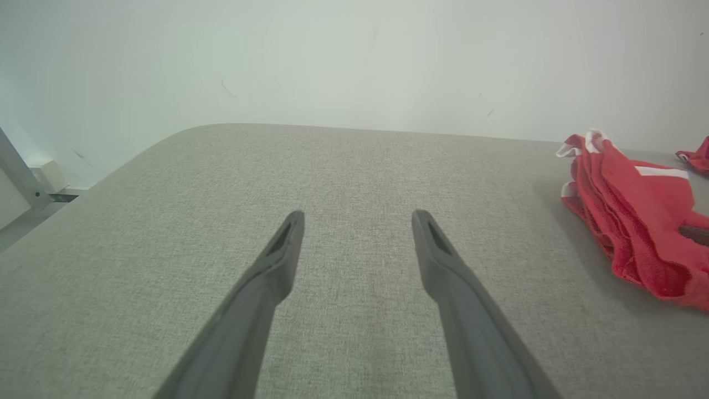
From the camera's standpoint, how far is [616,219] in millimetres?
203

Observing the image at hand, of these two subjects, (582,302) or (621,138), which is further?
(621,138)

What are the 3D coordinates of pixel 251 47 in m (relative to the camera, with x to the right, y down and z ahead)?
(-0.218, -0.342, 0.546)

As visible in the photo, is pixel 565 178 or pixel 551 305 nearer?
pixel 551 305

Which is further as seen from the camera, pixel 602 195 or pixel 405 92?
pixel 405 92

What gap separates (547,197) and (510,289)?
15.2 centimetres

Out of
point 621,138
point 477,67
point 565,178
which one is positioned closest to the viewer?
point 565,178

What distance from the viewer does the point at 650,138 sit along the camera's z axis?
1.992ft

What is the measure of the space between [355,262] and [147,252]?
0.573 feet

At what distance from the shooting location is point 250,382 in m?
0.06

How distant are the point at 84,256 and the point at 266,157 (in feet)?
0.67

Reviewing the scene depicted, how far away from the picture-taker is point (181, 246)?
0.728ft

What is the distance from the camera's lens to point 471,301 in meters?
0.07

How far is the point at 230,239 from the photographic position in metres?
0.23

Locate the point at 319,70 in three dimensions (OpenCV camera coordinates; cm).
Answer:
(-7.7, -30.2, 56.7)

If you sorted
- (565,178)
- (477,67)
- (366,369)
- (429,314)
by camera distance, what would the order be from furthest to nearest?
(477,67) → (565,178) → (429,314) → (366,369)

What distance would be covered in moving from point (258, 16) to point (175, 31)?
18.1 centimetres

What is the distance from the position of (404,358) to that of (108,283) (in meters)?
0.23

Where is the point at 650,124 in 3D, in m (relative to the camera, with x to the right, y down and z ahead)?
(0.700, -0.206, 0.590)

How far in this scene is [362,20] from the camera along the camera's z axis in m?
0.52

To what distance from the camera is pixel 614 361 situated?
0.534ft

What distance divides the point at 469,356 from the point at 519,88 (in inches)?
26.69

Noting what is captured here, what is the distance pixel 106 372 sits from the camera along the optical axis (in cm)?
14.9
